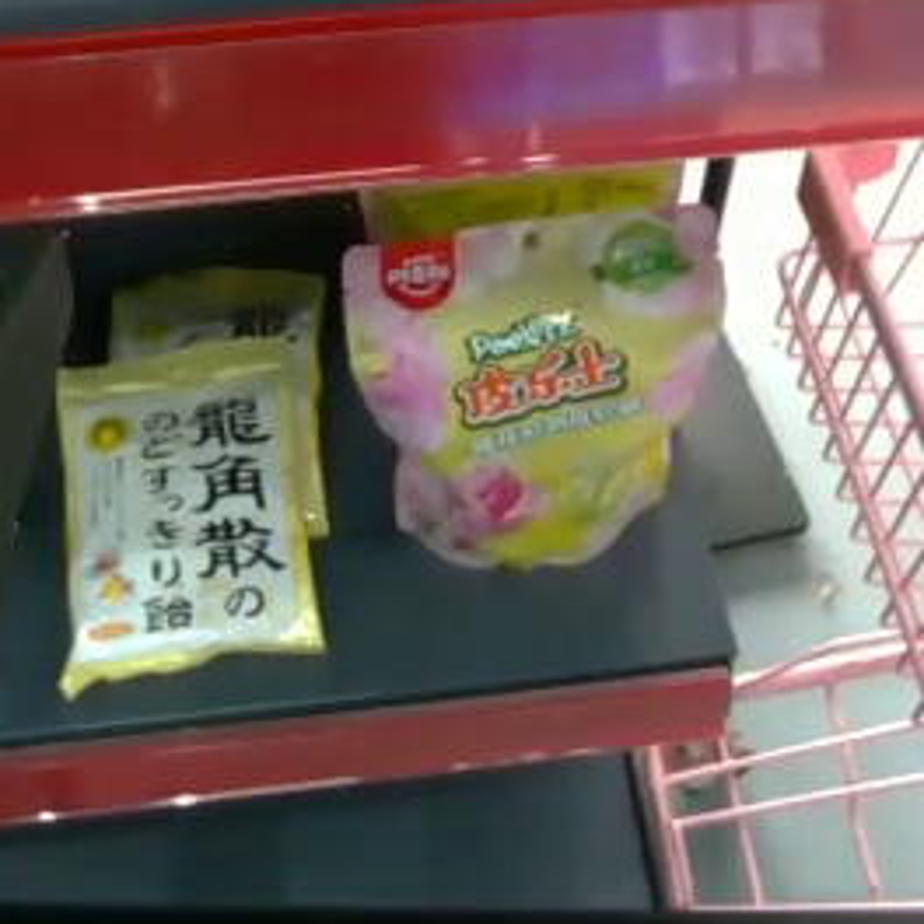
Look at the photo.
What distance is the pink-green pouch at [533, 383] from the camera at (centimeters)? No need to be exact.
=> 54
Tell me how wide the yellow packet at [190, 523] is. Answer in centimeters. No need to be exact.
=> 12
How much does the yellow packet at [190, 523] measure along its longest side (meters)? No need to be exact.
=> 0.17
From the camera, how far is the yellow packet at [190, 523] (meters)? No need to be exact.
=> 0.61
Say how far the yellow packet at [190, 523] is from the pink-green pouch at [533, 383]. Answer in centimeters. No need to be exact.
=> 21
